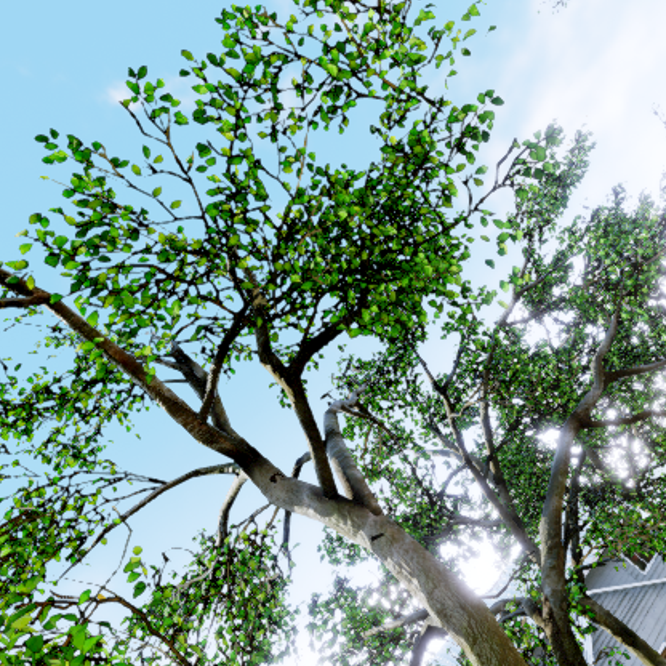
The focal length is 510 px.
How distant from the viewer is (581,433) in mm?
15417

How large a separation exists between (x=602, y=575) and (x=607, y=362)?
45.4 ft

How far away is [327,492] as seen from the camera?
607 centimetres

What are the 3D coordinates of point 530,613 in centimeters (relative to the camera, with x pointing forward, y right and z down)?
(552, 207, 286)

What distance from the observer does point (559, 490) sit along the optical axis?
5.88 metres

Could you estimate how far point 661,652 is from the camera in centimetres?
2128

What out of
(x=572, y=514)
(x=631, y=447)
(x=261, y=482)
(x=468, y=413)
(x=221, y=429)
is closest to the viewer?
(x=261, y=482)

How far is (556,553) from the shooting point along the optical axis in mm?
5392

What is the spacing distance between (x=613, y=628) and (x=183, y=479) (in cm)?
1177

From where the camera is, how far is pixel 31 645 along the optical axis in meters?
2.85

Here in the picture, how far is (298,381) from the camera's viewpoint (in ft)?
20.3

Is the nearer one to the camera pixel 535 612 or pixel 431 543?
pixel 535 612

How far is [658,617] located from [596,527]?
14994 mm

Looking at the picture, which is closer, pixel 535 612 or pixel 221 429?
pixel 535 612

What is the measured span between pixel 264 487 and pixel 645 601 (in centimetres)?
2337

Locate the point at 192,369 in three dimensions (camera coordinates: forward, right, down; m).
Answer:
(8.13, -2.06, 0.47)

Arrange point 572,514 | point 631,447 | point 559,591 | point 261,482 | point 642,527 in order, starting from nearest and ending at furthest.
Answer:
point 559,591
point 261,482
point 642,527
point 572,514
point 631,447

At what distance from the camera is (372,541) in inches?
219

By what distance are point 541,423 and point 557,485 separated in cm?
998

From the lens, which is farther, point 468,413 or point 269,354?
point 468,413

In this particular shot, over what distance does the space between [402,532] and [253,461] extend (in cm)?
228

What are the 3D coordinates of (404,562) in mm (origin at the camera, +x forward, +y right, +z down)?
(5291, 729, 2195)

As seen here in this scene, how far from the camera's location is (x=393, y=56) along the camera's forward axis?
6.21 meters
